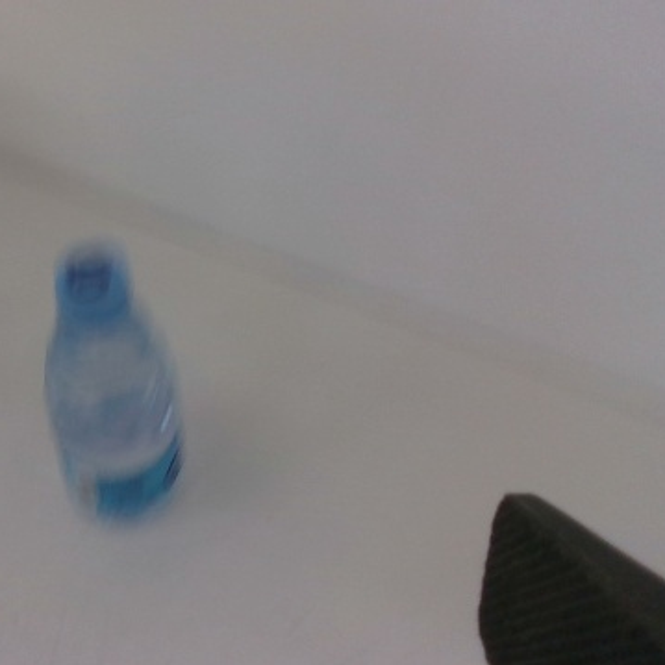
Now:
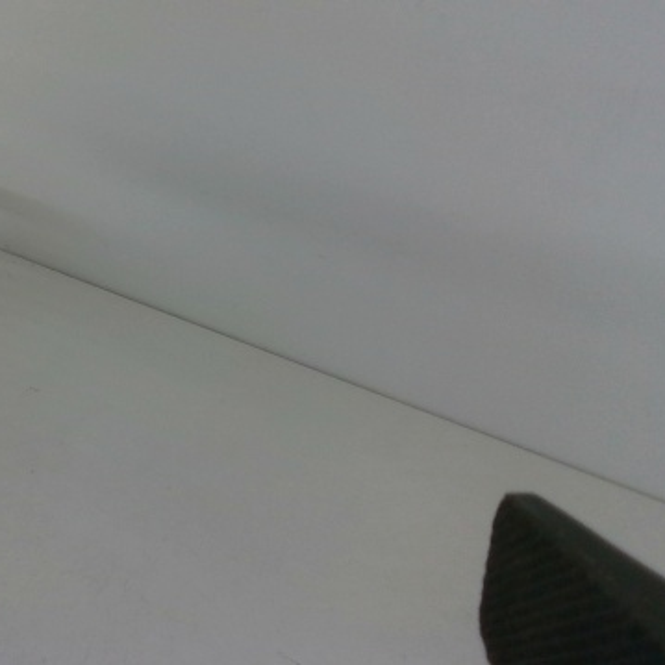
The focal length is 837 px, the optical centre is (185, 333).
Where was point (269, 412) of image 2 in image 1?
[268, 335]
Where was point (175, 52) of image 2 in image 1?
out of view
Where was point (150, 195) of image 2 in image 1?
[132, 91]
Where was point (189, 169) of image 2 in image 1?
[176, 56]
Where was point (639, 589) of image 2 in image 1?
on the gripper
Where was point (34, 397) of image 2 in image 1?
[7, 324]
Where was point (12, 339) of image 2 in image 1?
out of view
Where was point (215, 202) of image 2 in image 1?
[206, 96]
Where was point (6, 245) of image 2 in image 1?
out of view
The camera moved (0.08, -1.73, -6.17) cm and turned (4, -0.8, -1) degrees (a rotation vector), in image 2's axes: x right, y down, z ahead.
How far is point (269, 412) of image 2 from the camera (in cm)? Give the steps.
Match in image 1: (268, 335)
Lens distortion: small
Without the rotation = (268, 335) rotated by (-4, 0.8, 1) degrees = (280, 395)
Parallax in y = 395 - 412 = -17 px
Pixels from centre = 395 - 333 = 62 px
Depth = (focal length * move down - pixels from centre * move ahead) / parallax = (837 * (-1.73) - 62 * (-6.17)) / (-17) = (-1448.01 - (-382.54)) / (-17) = -1065.47 / (-17) = 62.7 cm
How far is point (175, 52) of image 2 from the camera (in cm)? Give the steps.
Match in image 1: out of view, so can't triangulate
Depth by eye ≈ 50.0 cm
